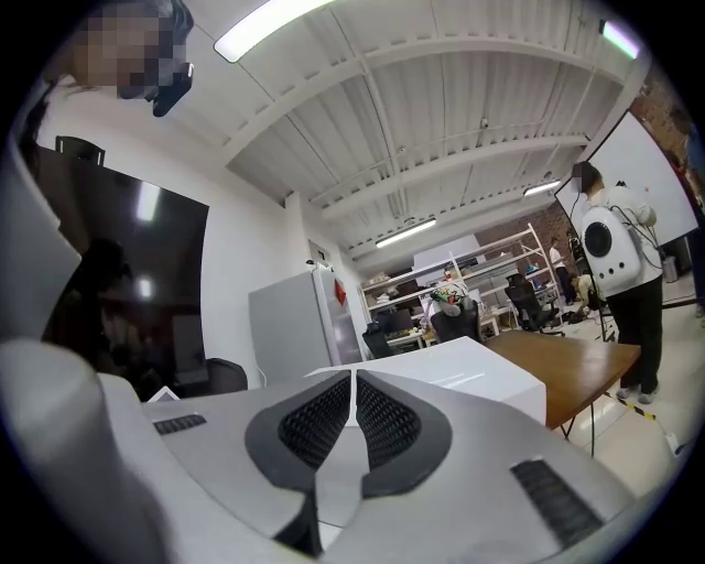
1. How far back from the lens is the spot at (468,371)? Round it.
0.19 metres
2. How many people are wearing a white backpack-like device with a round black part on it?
Just one
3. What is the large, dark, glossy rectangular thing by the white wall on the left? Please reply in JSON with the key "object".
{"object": "large screen"}
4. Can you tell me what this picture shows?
A fisheye view from a gripper in a white-ceilinged workshop or lab, with a large dark screen on the left, a wooden-topped table and shelving ahead, and a person wearing a white backpack-like device on the right.
